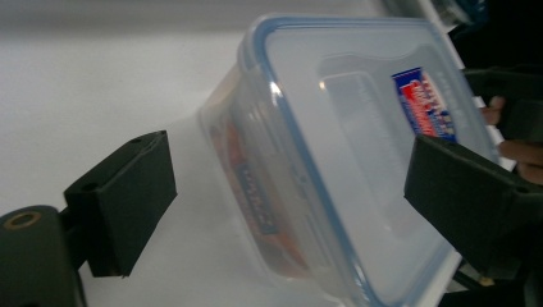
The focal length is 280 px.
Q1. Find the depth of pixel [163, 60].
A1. Depth: 15.1 centimetres.

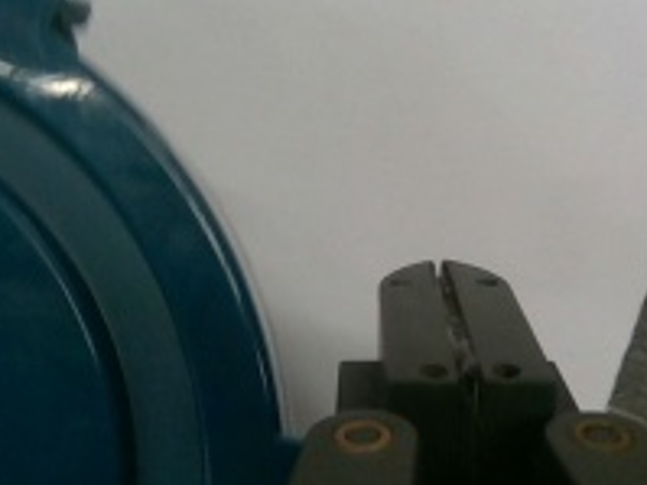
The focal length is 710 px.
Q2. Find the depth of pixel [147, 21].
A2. Depth: 17.2 centimetres.

